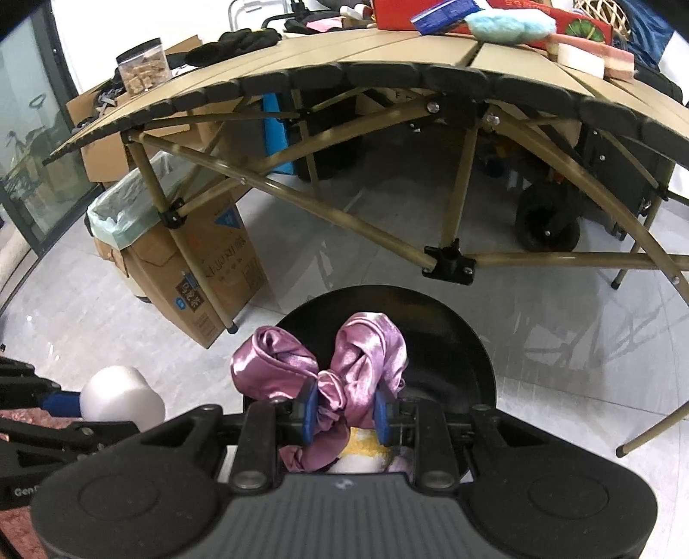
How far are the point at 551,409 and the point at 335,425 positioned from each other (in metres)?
0.514

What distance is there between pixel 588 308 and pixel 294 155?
0.692m

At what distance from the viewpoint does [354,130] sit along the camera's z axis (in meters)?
0.218

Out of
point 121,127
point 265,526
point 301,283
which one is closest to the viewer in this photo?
point 265,526

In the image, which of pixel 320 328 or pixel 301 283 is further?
pixel 301 283

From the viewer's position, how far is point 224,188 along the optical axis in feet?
1.060

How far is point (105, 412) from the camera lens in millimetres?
148

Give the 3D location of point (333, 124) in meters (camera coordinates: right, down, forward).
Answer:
(-0.030, -0.459, 0.692)

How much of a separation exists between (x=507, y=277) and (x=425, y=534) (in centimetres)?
72.2

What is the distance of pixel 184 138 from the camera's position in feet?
2.538

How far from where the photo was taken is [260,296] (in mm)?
721

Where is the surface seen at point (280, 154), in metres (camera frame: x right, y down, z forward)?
(-0.060, -0.143, 0.265)

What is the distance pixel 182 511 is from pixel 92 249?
4.797ft

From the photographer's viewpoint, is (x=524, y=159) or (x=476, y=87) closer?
(x=476, y=87)

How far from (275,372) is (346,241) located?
688 mm

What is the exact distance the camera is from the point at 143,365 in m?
0.640

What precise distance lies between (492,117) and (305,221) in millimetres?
760

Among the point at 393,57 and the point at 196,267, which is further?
the point at 196,267

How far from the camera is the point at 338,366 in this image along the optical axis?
14.2cm

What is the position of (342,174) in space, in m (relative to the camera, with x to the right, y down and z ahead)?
(-0.010, -0.460, 1.015)

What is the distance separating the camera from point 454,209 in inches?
11.74

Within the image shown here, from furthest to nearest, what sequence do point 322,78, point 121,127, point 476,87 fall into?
point 121,127 > point 322,78 > point 476,87

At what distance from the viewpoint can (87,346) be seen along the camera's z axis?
70.3cm
